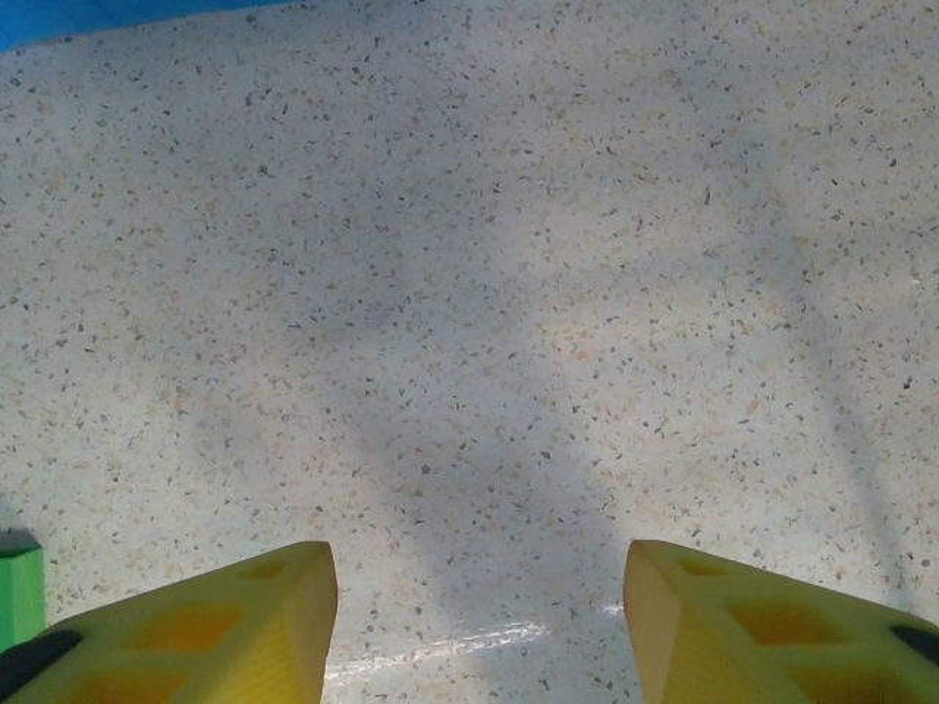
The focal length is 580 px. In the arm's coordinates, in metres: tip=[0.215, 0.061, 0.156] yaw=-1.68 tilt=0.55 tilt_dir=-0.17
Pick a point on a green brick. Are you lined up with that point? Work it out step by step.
Green brick: pixel (24, 593)
Spot straight below the gripper: (465, 474)
Offset right in the picture ≈ -0.172 m
Offset up in the picture ≈ -0.043 m
Picture right, in the arm's axes = (cos(yaw), sin(yaw)) = (cos(-1.68), sin(-1.68)) = (-0.109, -0.994)
Picture up, in the arm's axes = (-sin(yaw), cos(yaw)) = (0.994, -0.109)
Move = offset right × picture right + offset up × picture up = -0.172 × (-0.109, -0.994) + (-0.043) × (0.994, -0.109) = (-0.024, 0.176) m
Goal = tip + move = (0.215, 0.061) + (-0.024, 0.176) = (0.191, 0.237) m
Distance to move = √((-0.024)² + 0.176²) = 0.178 m
Lined up (within 0.02 m)? 0.178 ≥ 0.02, so no
